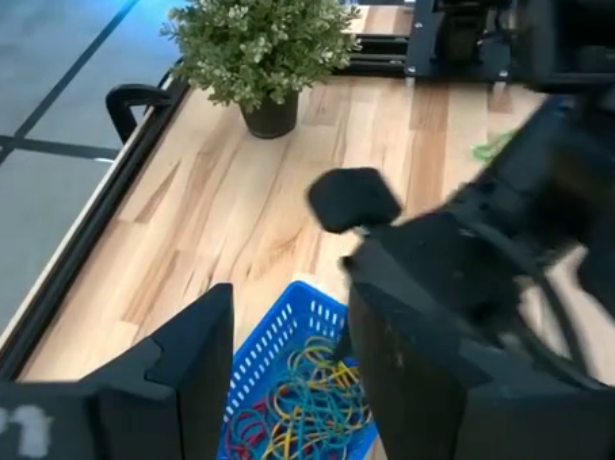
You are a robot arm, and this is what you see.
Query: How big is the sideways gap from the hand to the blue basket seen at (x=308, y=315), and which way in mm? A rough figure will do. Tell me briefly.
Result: 35 mm right to line up with the blue basket.
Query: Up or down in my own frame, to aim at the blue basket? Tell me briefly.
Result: Down, in the image.
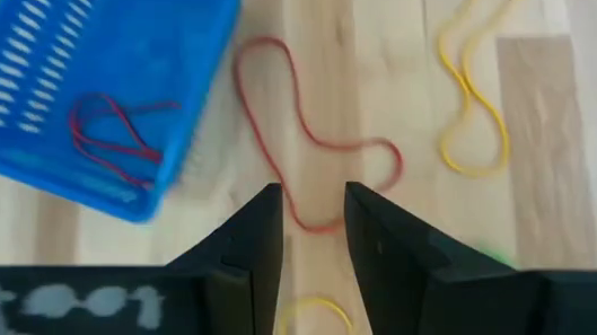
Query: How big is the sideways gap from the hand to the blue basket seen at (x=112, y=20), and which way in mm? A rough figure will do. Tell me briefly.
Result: 121 mm left to line up with the blue basket.
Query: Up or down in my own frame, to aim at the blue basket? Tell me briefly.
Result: Up, in the image.
